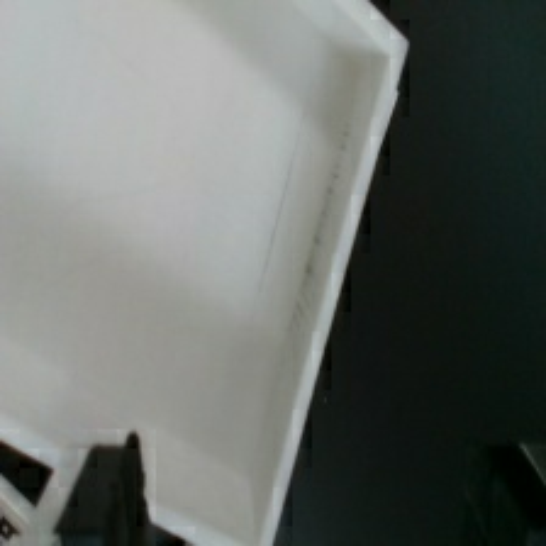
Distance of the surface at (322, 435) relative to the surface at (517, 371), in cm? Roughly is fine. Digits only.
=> 12
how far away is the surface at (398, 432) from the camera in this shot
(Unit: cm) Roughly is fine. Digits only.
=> 23
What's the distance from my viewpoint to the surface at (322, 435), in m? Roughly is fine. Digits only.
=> 0.22
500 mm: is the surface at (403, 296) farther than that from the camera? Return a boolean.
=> false
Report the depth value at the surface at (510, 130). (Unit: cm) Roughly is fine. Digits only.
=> 21
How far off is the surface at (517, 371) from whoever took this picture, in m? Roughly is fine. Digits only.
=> 0.23
